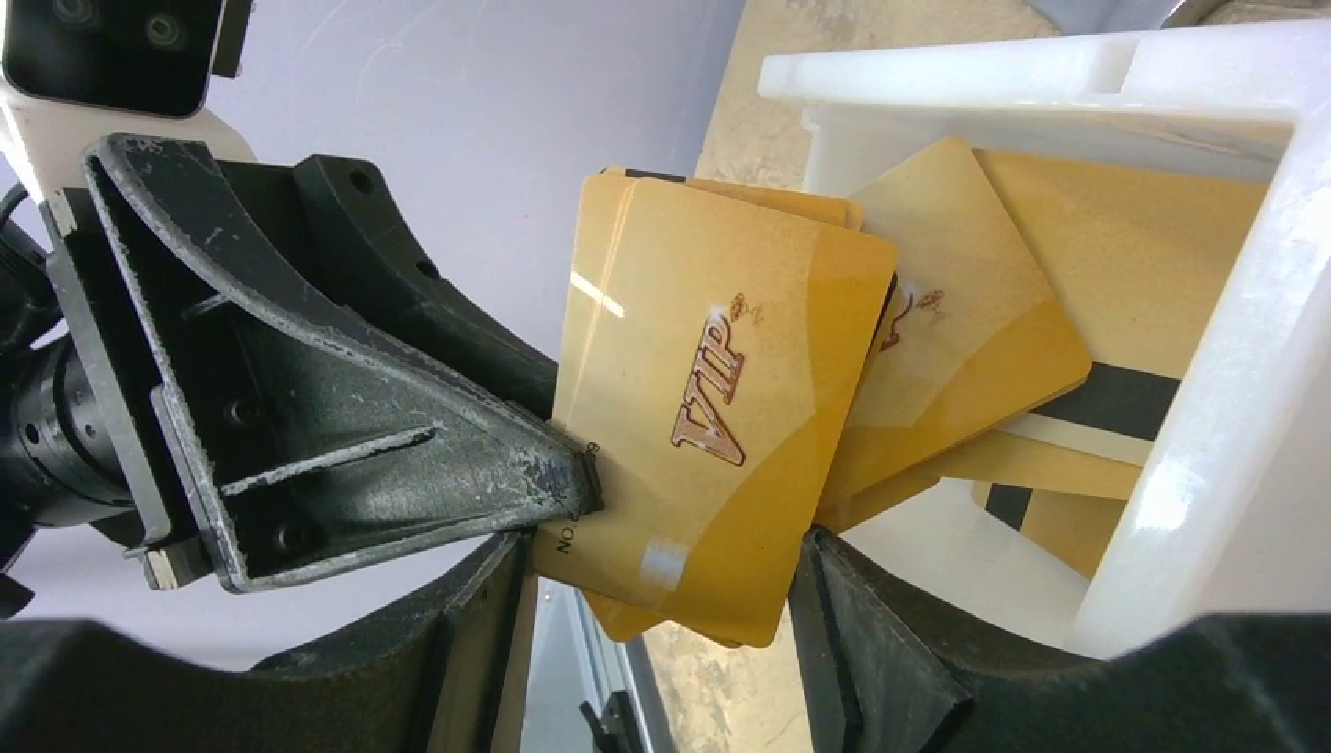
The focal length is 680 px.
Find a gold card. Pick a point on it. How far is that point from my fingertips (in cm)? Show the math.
Where the fingertips would meet: at (669, 507), depth ≈ 14.8 cm
Gold card: at (708, 403), depth ≈ 11.9 cm
Ahead = object depth - fingertip depth = 11.9 - 14.8 = -2.9 cm
Right of the fingertips ≈ 0.7 cm
Down from the fingertips ≈ -2.3 cm
Straight-line distance = √(ahead² + right² + down²) = √((-2.9)² + 0.7² + (-2.3)²) = 3.8 cm
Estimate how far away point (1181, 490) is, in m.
0.084
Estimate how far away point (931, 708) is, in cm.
6.2
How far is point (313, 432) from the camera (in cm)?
14.0
